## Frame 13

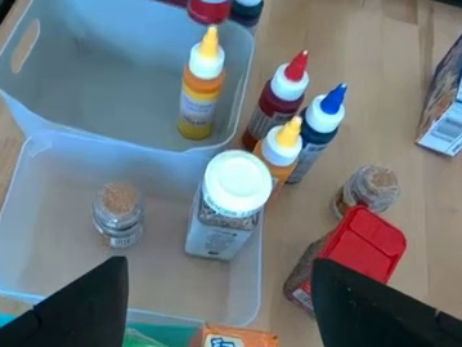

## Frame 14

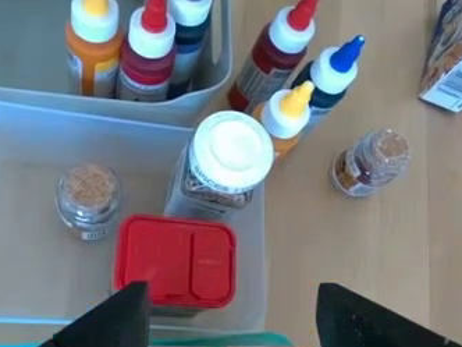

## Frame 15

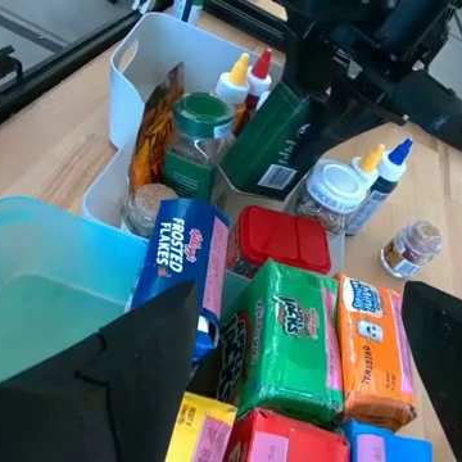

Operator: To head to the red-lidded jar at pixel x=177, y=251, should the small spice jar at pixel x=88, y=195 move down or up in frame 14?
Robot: down
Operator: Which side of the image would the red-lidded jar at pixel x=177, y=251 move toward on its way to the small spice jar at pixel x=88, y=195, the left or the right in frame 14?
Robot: left
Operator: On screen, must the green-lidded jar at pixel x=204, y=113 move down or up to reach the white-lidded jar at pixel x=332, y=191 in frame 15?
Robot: down
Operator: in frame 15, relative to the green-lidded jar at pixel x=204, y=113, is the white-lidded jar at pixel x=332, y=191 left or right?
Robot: right
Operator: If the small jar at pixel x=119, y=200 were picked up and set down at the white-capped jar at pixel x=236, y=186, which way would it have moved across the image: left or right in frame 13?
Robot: right
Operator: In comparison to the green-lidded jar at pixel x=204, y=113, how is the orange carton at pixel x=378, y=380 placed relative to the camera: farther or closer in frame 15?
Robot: closer
